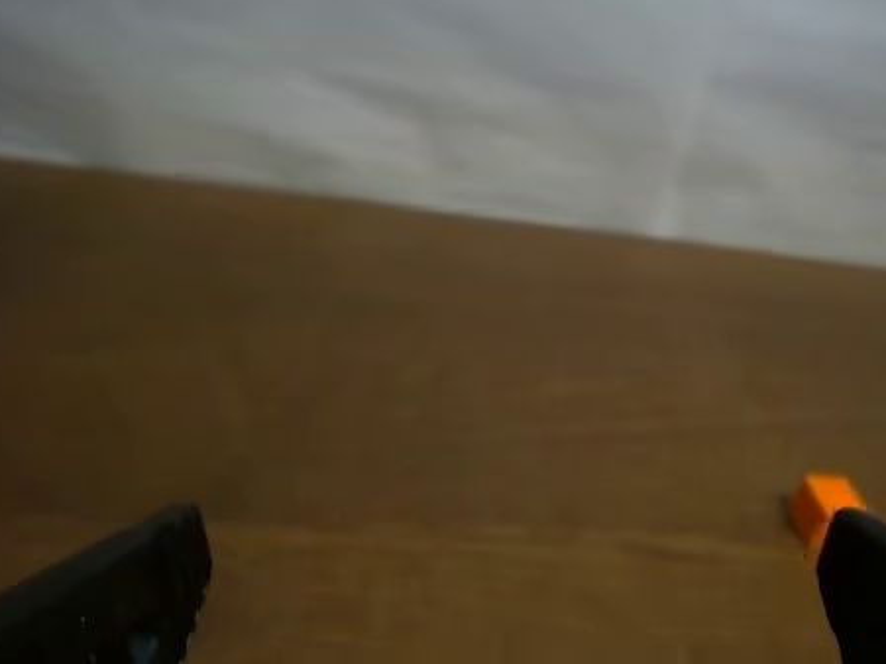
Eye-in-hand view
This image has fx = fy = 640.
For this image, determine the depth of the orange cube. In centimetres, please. 33.5
